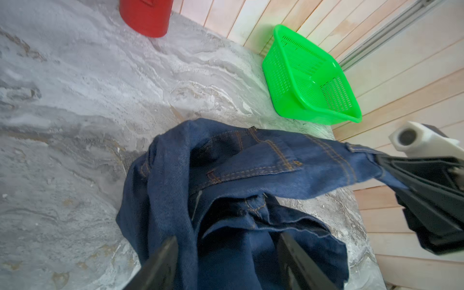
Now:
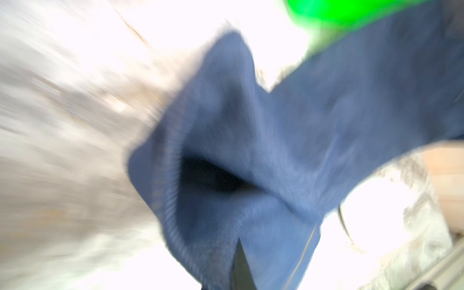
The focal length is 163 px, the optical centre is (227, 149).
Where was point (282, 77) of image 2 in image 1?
hidden
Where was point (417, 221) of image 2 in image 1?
[362, 272]
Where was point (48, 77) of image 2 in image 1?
[117, 141]
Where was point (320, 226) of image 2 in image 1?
hidden
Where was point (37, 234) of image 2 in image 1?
[91, 265]
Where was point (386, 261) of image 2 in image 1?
out of view
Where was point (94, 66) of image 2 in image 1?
[148, 135]
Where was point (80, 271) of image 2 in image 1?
out of view
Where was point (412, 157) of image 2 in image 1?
[355, 219]
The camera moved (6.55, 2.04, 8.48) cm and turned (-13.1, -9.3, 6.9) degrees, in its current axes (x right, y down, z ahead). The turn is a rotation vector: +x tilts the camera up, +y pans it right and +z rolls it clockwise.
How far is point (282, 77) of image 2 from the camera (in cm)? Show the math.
In image 1: hidden, so can't triangulate
Estimated depth ≈ 28.4 cm
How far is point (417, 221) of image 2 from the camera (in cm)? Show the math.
In image 1: (362, 272)
Lens distortion: small, but non-square pixels can throw off triangulation
Estimated depth ≈ 33.6 cm
